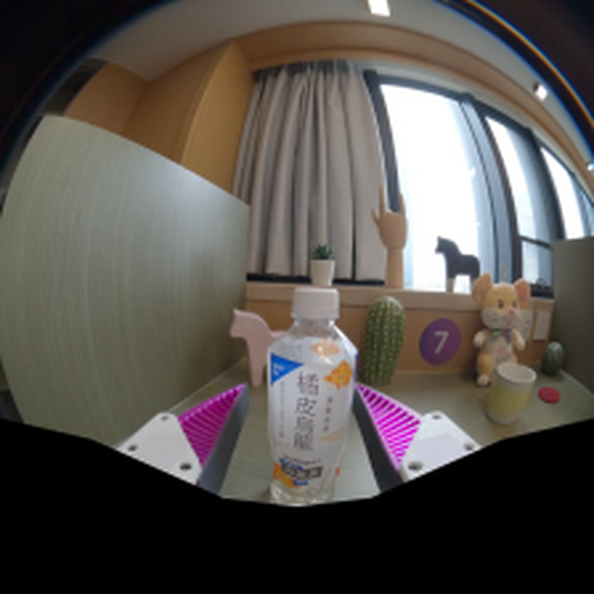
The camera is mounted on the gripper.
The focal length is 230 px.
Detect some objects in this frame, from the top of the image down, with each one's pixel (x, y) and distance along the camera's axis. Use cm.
1. gray curtain: [308, 173], 80.3 cm
2. wooden hand model: [393, 226], 57.4 cm
3. green cactus: [322, 253], 55.5 cm
4. small potted plant: [322, 261], 55.2 cm
5. black horse figurine: [457, 263], 51.7 cm
6. green cactus: [385, 319], 43.2 cm
7. pink horse figurine: [250, 327], 43.2 cm
8. purple round sign: [438, 340], 48.1 cm
9. clear plastic bottle: [311, 367], 13.4 cm

